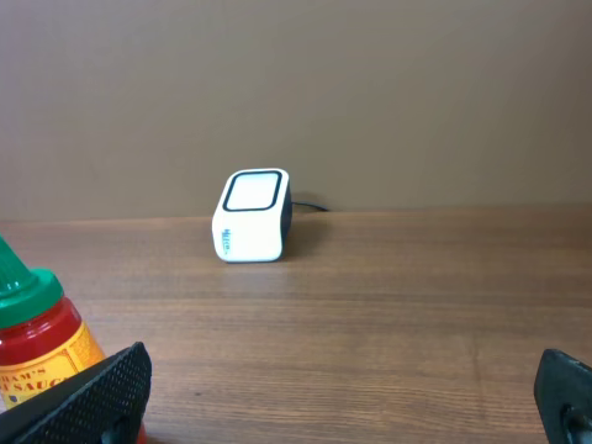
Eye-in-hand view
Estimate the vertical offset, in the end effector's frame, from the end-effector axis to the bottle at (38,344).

Down: 0.071 metres

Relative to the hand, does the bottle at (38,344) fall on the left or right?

Left

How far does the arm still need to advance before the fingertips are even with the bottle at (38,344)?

0.086 metres

